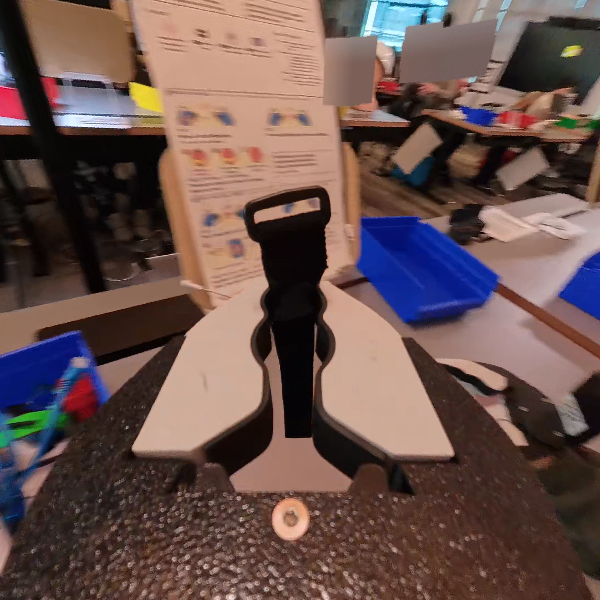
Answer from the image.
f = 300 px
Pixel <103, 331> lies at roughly 50.2 centimetres from the camera.
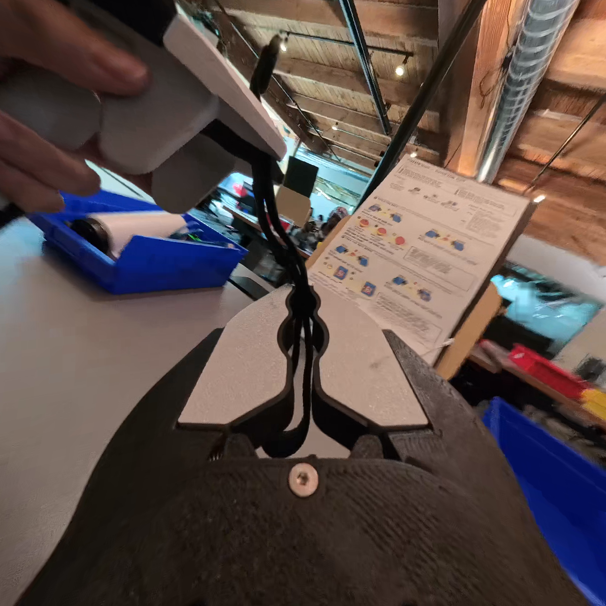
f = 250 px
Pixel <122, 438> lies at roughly 6.0 centimetres from the camera.
